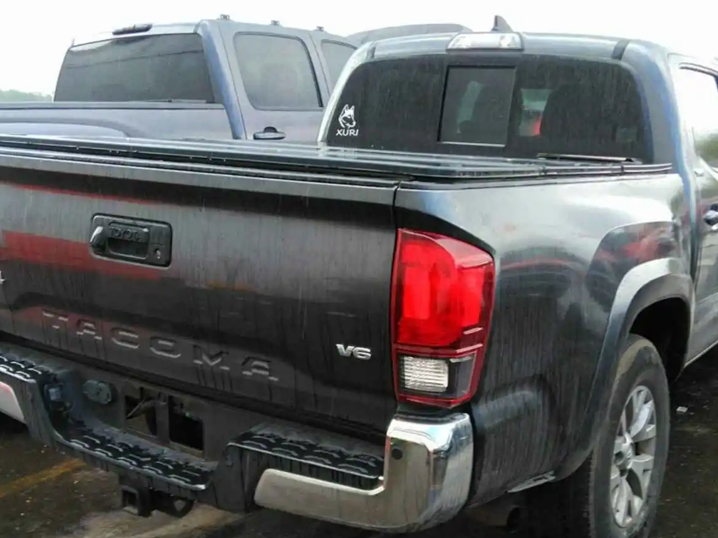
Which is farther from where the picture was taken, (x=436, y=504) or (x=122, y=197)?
(x=122, y=197)

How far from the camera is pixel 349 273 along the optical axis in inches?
97.9

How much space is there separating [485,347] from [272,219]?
67 cm

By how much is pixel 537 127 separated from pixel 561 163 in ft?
2.24

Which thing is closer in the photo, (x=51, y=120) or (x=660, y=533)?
(x=660, y=533)

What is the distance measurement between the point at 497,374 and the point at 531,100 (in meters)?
1.95

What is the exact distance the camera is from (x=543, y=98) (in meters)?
4.15

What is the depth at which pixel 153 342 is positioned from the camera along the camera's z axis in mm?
2961

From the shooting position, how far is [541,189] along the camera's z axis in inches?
110

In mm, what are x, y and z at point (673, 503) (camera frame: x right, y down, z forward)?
(1373, 1023, 4140)

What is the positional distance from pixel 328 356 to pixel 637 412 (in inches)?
57.0

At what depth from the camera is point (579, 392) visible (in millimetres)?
2920

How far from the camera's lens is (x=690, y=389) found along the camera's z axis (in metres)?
5.81

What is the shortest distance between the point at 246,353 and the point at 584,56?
213 centimetres

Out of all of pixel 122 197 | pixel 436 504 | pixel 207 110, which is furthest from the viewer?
pixel 207 110

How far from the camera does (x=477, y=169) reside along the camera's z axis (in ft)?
8.50

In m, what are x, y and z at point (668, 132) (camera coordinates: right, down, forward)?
(1.25, -0.55, 3.92)

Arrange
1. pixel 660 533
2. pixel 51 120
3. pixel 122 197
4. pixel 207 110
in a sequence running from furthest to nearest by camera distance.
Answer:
1. pixel 207 110
2. pixel 51 120
3. pixel 660 533
4. pixel 122 197

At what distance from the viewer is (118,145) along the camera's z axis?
10.4 feet

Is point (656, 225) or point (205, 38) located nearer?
point (656, 225)

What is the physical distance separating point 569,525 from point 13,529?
2263 mm

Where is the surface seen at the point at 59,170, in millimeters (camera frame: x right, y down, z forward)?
(-952, -312, 3127)

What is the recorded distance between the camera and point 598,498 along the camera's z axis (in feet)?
10.4
